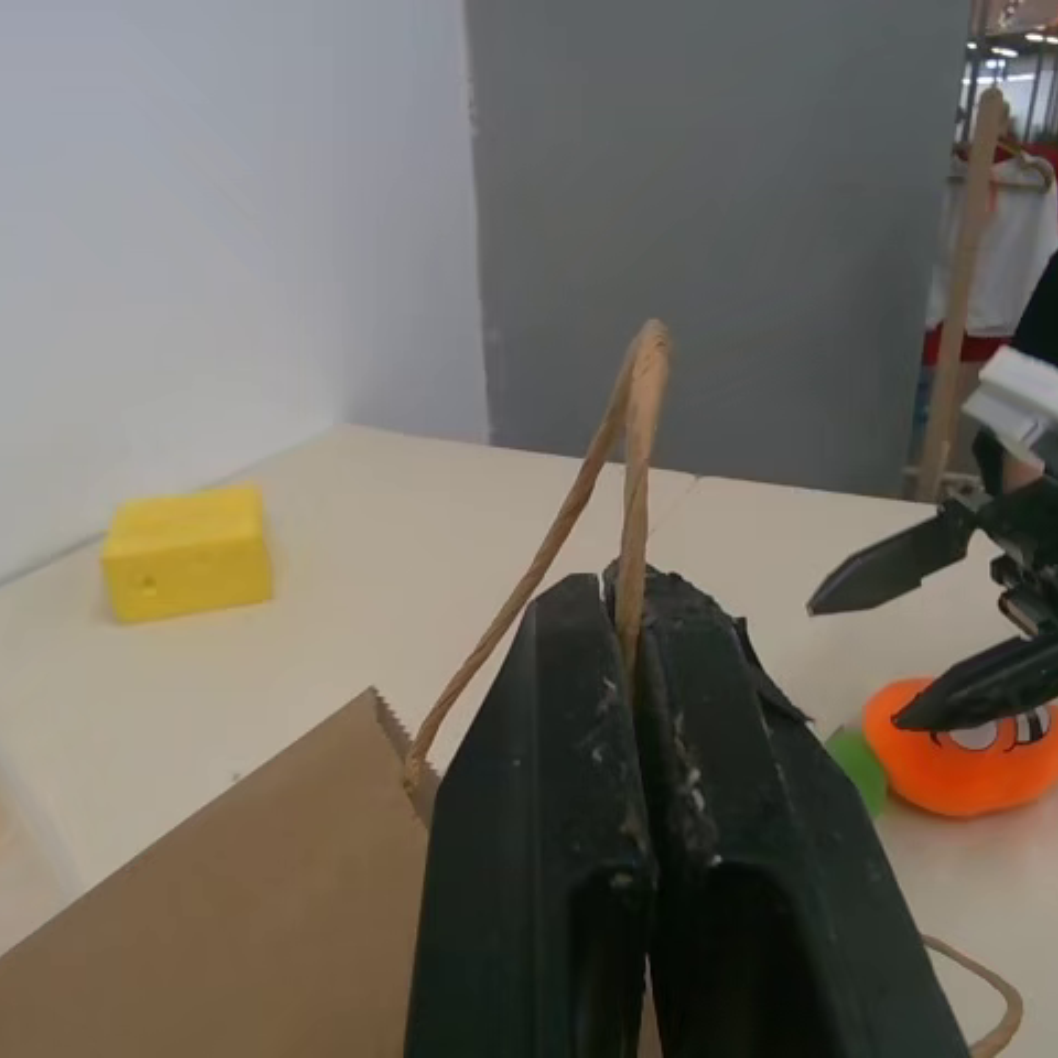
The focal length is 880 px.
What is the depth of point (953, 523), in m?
0.349
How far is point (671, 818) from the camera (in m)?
0.061
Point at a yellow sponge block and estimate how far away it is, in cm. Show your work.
Pixel: (179, 552)
Edge pixels: (105, 565), (266, 543)
Size in the image = √((266 − 105)² + (565 − 543)²) = 162 px
Real size ≈ 10.5 cm
Distance = focal length × real size / size in the image = 880 × 10.5 / 162 = 57.0 cm
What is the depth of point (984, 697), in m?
0.297
